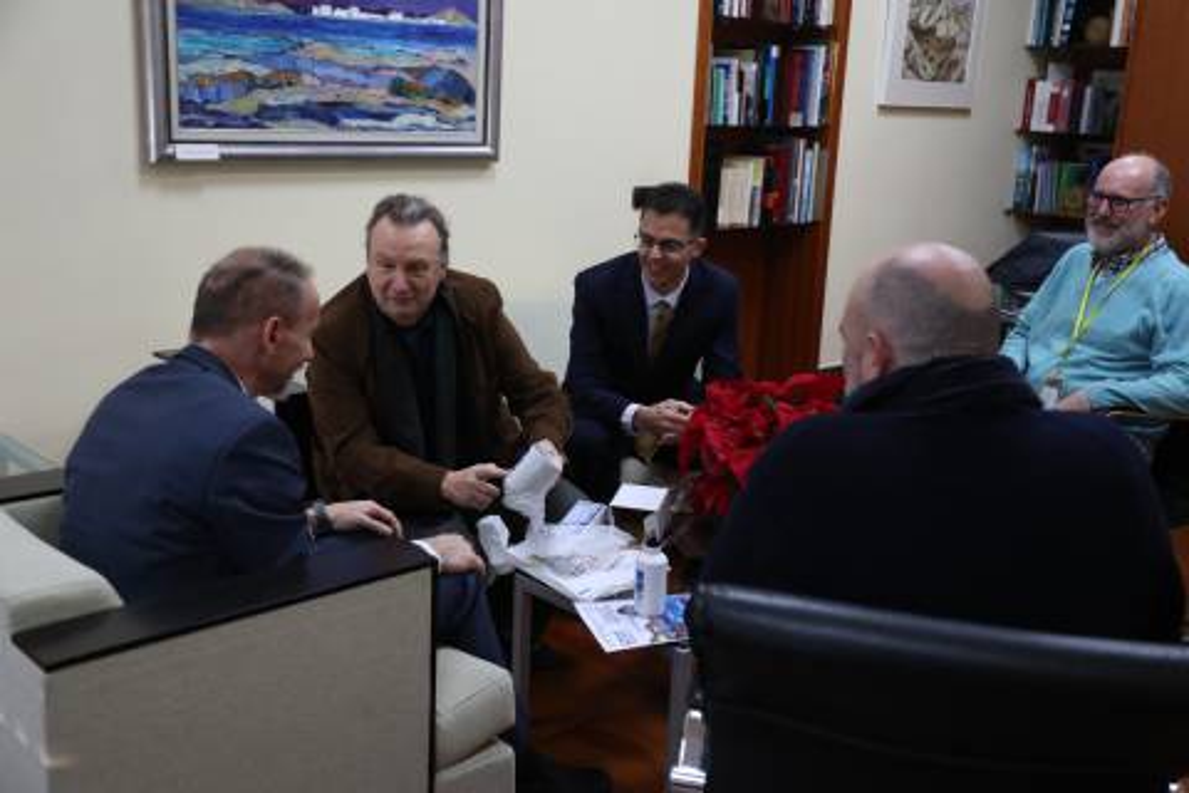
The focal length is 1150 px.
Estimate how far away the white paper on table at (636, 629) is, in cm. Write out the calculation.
Endpoints: (575, 611), (689, 599)
True size ≈ 21.9 cm
Size in the image = √((689 − 575)² + (611 − 599)²) = 115 px
Depth = focal length × true size / size in the image = 1150 × 21.9 / 115 = 219.0 cm
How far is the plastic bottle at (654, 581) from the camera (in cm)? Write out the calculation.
Endpoints: (654, 545), (649, 618)
True size ≈ 14.2 cm
Size in the image = √((654 − 649)² + (618 − 545)²) = 73 px
Depth = focal length × true size / size in the image = 1150 × 14.2 / 73 = 223.7 cm
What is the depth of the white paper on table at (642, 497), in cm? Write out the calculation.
Endpoints: (613, 496), (664, 501)
True size ≈ 11.9 cm
Size in the image = √((664 − 613)² + (501 − 496)²) = 51 px
Depth = focal length × true size / size in the image = 1150 × 11.9 / 51 = 268.3 cm
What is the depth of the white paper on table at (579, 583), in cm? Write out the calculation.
Endpoints: (510, 553), (637, 551)
True size ≈ 27.1 cm
Size in the image = √((637 − 510)² + (553 − 551)²) = 127 px
Depth = focal length × true size / size in the image = 1150 × 27.1 / 127 = 245.4 cm
